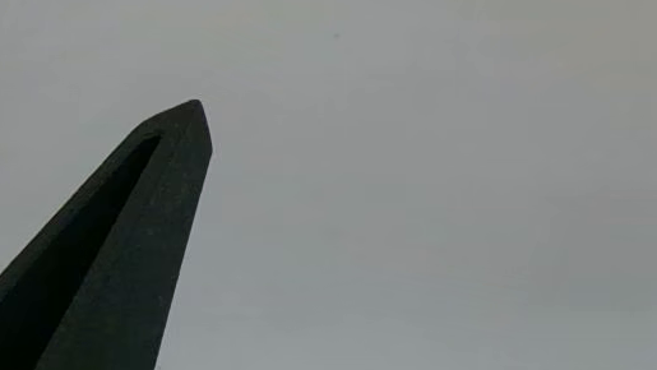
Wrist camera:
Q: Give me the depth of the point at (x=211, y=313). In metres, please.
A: 0.369 metres
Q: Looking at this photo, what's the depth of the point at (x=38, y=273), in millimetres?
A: 93 millimetres
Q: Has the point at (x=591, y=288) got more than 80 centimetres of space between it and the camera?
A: No
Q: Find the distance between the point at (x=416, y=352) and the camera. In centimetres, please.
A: 33.9 centimetres
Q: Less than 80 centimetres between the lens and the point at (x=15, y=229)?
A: Yes
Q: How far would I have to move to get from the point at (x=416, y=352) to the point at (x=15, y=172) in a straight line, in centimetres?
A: 24.2 centimetres
